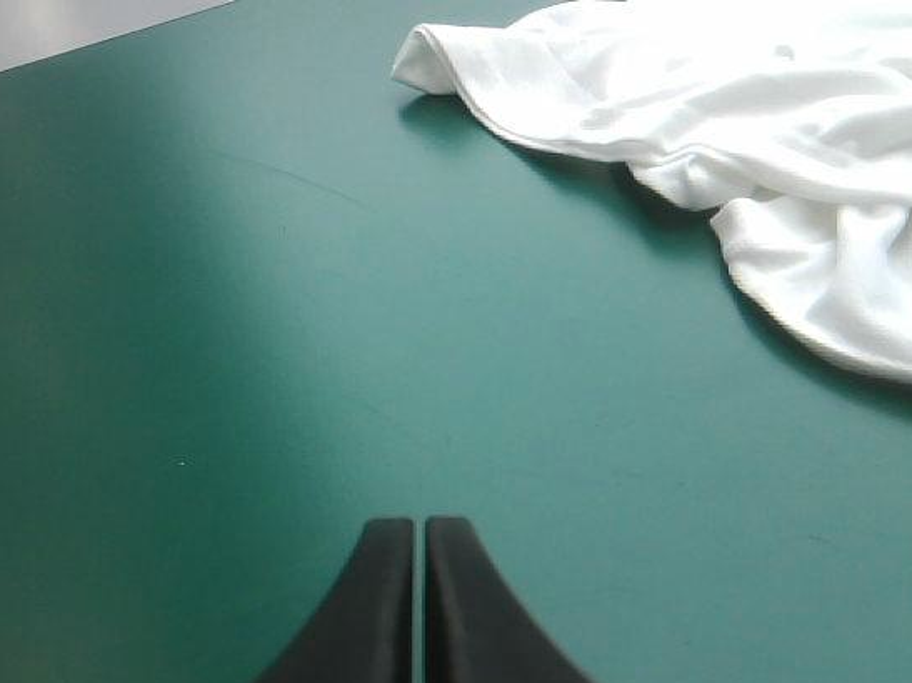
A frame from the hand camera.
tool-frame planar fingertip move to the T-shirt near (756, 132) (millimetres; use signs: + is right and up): 139, 39
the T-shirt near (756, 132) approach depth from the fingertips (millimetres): 246
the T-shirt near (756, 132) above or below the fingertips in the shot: above
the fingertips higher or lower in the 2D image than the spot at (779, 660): higher
